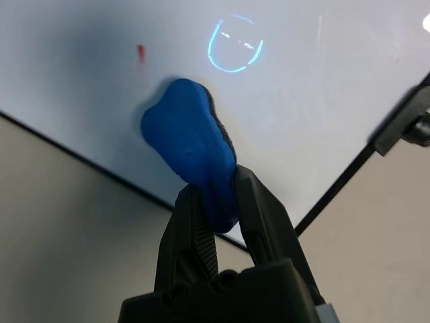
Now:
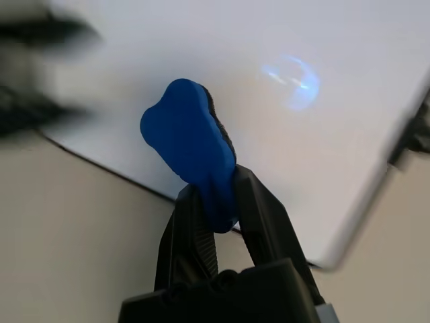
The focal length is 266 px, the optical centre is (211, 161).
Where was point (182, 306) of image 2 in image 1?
on the gripper
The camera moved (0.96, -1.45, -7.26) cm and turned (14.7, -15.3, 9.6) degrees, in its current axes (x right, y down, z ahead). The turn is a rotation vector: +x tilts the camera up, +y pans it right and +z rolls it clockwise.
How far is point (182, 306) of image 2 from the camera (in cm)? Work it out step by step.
In image 1: it moves with the camera, so can't triangulate
Estimated depth ~ 6.7 cm
